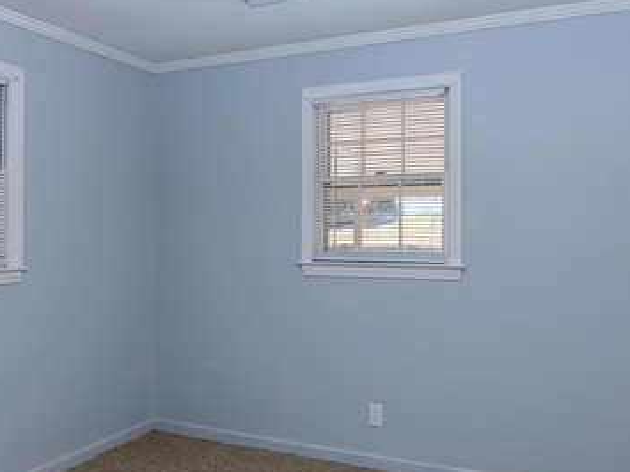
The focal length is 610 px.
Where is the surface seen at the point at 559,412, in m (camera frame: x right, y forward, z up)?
(1.25, 3.10, -0.90)

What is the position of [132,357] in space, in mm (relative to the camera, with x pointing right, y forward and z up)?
(-1188, 4032, -791)

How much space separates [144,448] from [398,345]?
1733 millimetres

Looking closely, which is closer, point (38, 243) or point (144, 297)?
point (38, 243)

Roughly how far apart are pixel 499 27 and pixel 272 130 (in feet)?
4.78

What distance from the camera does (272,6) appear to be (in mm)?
3067

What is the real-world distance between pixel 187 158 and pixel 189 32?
889 mm

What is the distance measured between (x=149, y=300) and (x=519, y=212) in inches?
97.1

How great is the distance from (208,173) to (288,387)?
4.81 ft

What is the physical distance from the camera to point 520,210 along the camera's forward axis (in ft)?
10.4

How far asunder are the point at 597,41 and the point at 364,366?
7.00 ft

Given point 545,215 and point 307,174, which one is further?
point 307,174

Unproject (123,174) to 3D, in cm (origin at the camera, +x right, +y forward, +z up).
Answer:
(-122, 392, 39)

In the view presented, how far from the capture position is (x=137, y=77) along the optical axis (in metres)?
4.04

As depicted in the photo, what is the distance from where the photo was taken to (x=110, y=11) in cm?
315

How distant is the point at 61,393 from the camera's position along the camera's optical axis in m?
3.52

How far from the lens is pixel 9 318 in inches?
127

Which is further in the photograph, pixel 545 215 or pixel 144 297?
pixel 144 297

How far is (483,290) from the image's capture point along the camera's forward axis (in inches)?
128

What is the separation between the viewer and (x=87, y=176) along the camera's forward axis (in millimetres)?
3666

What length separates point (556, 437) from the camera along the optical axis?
311cm
